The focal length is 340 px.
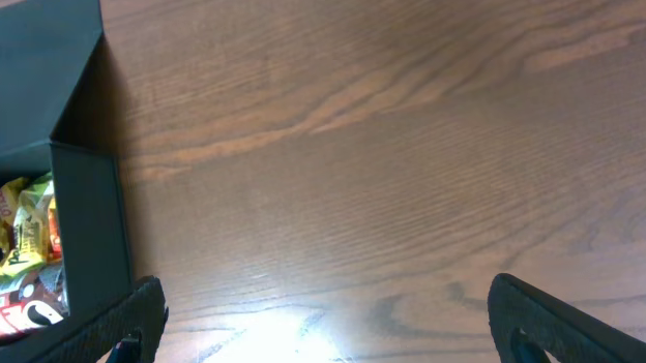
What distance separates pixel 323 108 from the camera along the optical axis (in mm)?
358

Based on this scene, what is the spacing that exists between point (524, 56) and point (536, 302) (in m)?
0.338

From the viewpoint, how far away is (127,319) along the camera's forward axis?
7.8 cm

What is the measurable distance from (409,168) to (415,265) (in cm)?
9.6

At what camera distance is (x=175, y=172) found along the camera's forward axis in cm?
37.5

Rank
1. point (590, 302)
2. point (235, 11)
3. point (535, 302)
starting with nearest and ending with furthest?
1. point (535, 302)
2. point (590, 302)
3. point (235, 11)

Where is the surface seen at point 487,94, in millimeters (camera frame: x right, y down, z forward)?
(165, -87, 335)

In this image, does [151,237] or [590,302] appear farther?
[151,237]

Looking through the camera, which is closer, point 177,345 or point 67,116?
point 177,345

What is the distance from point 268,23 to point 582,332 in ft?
1.290

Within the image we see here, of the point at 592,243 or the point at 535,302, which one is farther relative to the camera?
the point at 592,243

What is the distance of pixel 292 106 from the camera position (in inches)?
14.30

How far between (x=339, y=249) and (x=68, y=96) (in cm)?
31.5

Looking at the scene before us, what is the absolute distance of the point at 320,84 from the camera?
1.185ft

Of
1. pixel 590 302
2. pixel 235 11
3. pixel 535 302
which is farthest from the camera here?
pixel 235 11

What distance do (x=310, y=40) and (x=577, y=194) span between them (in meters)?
0.309

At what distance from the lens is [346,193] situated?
345 millimetres

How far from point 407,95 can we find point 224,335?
31.3 centimetres

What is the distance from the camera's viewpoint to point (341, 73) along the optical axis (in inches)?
14.14

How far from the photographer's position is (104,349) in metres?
0.070

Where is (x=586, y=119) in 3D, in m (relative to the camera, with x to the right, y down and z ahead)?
(0.253, -0.060, 0.320)

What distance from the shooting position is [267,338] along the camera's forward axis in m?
0.341

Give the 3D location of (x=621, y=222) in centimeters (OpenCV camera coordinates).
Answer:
(27.4, 3.8, 30.6)
